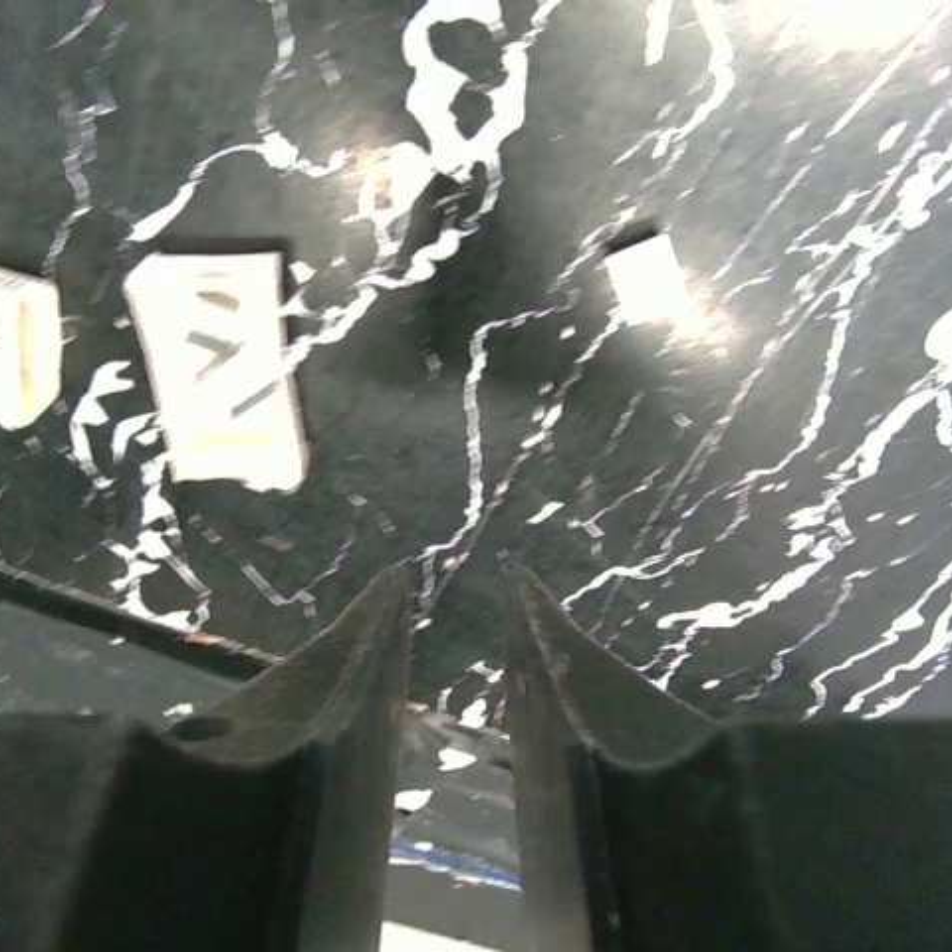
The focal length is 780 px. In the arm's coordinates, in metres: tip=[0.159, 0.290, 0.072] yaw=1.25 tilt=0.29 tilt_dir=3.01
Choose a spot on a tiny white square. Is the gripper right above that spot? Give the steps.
Tiny white square: at (647, 278)
Where the gripper would land: (470, 436)
Error right in the picture ≈ 0.038 m
Error up in the picture ≈ 0.044 m
Picture right, in the arm's axes = (cos(yaw), sin(yaw)) = (cos(1.25), sin(1.25)) = (0.315, 0.949)
Picture up, in the arm's axes = (-sin(yaw), cos(yaw)) = (-0.949, 0.315)
Move = error right * picture right + error up * picture up = 0.038 * (0.315, 0.949) + 0.044 * (-0.949, 0.315) = (-0.030, 0.050) m
Goal = tip + move = (0.159, 0.290) + (-0.030, 0.050) = (0.129, 0.340) m
Distance to move = sqrt((-0.030)^2 + 0.050^2) = 0.058 m
Lined up (within 0.02 m)? 0.058 >= 0.02, so no
